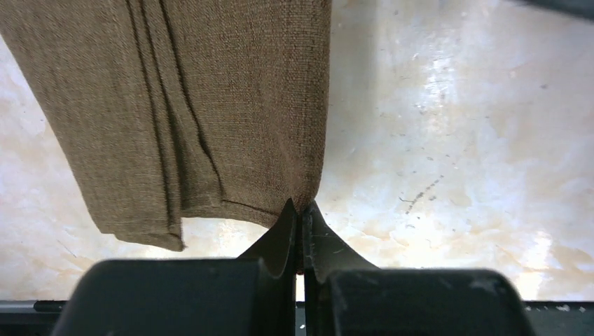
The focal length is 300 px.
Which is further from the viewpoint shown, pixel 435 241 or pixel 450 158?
pixel 435 241

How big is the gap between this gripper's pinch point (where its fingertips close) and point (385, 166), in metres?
0.058

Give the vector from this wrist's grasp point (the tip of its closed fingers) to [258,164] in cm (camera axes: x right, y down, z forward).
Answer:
(-2.4, -2.1, 2.0)

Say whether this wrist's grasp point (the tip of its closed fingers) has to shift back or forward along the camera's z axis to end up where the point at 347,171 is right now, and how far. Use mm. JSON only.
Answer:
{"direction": "forward", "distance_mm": 28}

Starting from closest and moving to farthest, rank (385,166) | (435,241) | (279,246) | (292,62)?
(279,246) < (292,62) < (385,166) < (435,241)

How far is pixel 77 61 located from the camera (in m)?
0.147

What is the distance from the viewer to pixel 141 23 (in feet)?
0.457

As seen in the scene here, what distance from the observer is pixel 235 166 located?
174 millimetres

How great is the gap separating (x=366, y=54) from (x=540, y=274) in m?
0.192

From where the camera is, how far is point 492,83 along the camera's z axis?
5.80 inches

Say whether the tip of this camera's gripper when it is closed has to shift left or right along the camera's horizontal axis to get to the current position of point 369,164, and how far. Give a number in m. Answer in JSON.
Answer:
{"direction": "right", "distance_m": 0.039}

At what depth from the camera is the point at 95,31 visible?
0.141 meters

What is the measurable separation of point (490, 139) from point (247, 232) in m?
0.158

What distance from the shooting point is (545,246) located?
0.631 ft

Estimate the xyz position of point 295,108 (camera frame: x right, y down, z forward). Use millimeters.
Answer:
(-3, -25, 130)

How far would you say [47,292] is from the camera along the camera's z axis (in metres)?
0.259

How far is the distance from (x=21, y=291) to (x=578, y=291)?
440 millimetres

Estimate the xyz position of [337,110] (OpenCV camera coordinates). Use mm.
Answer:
(19, -31, 161)

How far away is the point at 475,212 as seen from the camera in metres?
0.184

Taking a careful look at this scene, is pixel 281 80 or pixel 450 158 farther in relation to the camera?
pixel 450 158

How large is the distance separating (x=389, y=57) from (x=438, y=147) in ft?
0.187

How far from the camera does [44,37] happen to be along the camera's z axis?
14.2cm

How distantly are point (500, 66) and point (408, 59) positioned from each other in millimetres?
44

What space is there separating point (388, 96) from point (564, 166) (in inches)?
4.25

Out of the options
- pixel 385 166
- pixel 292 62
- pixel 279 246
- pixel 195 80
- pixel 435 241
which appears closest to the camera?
pixel 279 246

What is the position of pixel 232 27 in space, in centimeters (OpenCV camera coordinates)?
(-3.2, -6.5, 13.8)

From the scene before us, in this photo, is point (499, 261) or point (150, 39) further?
point (499, 261)
